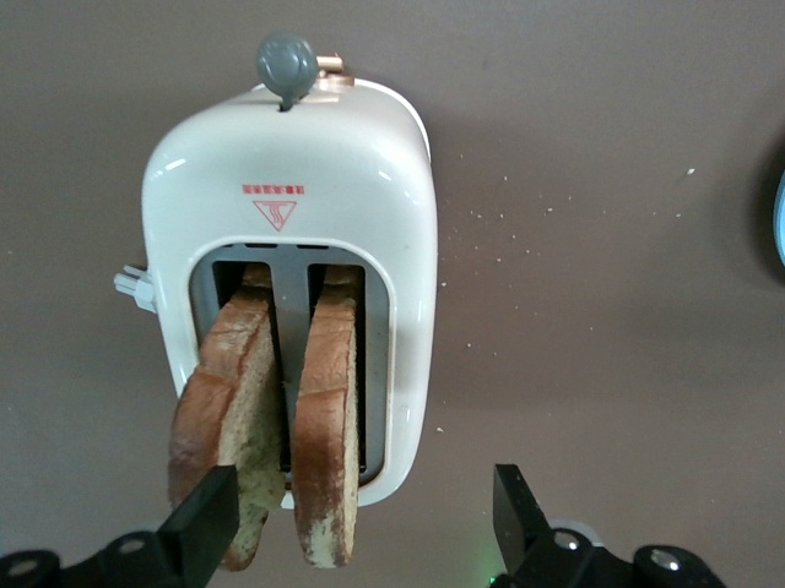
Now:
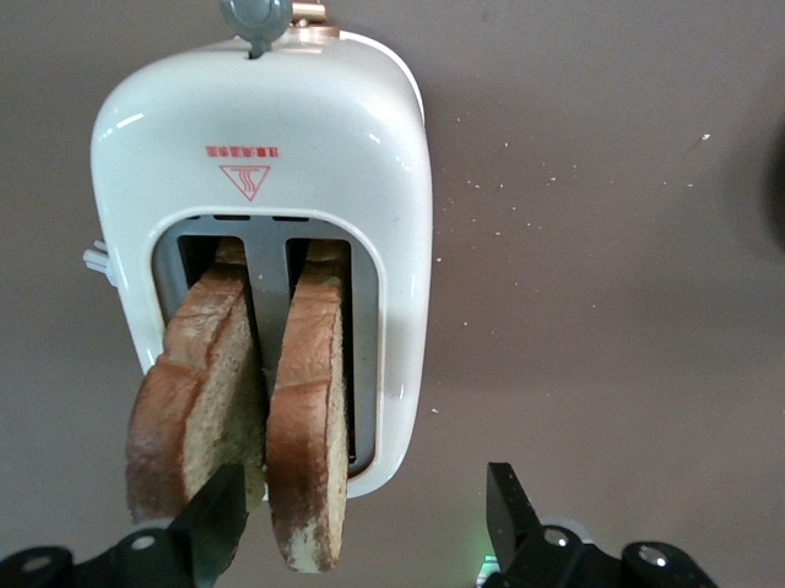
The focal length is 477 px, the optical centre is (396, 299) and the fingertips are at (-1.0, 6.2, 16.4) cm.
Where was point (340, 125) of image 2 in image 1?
[357, 167]
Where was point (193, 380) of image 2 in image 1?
[227, 387]
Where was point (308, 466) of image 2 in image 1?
[328, 462]
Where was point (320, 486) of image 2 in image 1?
[338, 481]
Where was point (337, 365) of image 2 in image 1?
[352, 377]
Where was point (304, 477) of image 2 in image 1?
[324, 472]
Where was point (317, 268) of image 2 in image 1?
[334, 291]
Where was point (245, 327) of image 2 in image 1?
[269, 343]
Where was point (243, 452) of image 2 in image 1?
[264, 458]
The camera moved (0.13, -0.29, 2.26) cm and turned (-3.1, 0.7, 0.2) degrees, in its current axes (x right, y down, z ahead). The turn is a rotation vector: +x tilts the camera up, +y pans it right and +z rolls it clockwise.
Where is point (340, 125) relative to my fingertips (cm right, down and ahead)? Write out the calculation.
Match in image 1: (357, 167)
Lens distortion: small
Without the rotation = (357, 167) rotated by (3.1, -0.7, -0.2) degrees = (350, 139)
Disparity in y = 139 - 125 = 14 px
Pixels from centre = 139 - 299 = -160 px
Depth = (focal length × move down - pixels from centre × move ahead) / disparity = (477 × (-0.29) - (-160) × 2.26) / 14 = (-138.33 - (-361.6)) / 14 = 223.27 / 14 = 15.9 cm
Right of the camera = (x - centre x) × depth / focal length = (340 - 396) × 15.9 / 477 = -1.9 cm
Down from the camera = (y - centre y) × depth / focal length = (125 - 299) × 15.9 / 477 = -5.8 cm
Offset = (right, down, depth) - fingertips = (-1.9, -5.8, 15.9) - (-1.0, 6.2, 16.4) = (-0.9, -12.0, -0.5) cm
Between the fingers? no
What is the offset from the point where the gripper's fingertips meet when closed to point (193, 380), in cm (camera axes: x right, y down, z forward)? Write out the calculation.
Match in image 1: (227, 387)
Lens distortion: small
Without the rotation = (227, 387) rotated by (3.1, -0.7, -0.2) degrees = (222, 361)
Disparity in x = 222 - 193 = 29 px
Pixels from centre = 222 - 396 = -174 px
Depth = (focal length × move right - pixels from centre × move ahead) / disparity = (477 × 0.13 - (-174) × 2.26) / 29 = (62.01 - (-393.24)) / 29 = 455.25 / 29 = 15.7 cm
Right of the camera = (x - centre x) × depth / focal length = (193 - 396) × 15.7 / 477 = -6.7 cm
Down from the camera = (y - centre y) × depth / focal length = (380 - 299) × 15.7 / 477 = 2.7 cm
Offset = (right, down, depth) - fingertips = (-6.7, 2.7, 15.7) - (-1.0, 6.2, 16.4) = (-5.7, -3.5, -0.7) cm
Between the fingers? no
